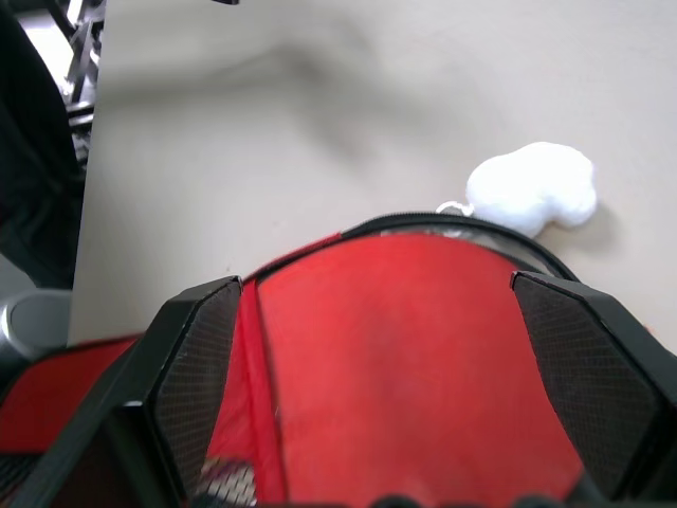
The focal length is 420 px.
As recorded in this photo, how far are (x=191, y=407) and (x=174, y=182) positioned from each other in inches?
9.90

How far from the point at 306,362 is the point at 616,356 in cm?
14.5

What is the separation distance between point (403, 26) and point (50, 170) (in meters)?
0.784

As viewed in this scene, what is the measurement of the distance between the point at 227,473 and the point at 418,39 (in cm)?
37.1

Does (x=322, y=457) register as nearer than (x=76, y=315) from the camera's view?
Yes

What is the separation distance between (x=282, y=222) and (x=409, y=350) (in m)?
0.115

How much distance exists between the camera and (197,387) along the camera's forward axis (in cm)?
7.2

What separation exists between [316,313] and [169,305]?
0.136m

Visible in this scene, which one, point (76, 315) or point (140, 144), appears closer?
point (76, 315)

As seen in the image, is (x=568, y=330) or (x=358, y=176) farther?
(x=358, y=176)

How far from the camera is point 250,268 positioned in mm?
244

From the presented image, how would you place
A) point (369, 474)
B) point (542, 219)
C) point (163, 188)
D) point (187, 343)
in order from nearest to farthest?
point (187, 343) < point (369, 474) < point (542, 219) < point (163, 188)

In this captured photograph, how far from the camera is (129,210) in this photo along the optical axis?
281 mm

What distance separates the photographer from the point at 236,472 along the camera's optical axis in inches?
6.67

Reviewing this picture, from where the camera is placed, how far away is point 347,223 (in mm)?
258

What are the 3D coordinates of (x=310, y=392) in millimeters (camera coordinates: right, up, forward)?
(-10, -62, 187)

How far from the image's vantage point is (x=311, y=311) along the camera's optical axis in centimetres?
21.0

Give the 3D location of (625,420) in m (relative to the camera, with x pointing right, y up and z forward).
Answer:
(0.045, -0.026, 0.064)

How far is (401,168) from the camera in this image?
281 millimetres

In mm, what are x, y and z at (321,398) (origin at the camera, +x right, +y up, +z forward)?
(-6, -64, 185)

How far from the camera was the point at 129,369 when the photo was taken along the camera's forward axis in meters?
0.062

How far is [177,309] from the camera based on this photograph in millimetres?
75

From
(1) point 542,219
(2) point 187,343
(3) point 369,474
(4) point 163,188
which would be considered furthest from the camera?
(4) point 163,188
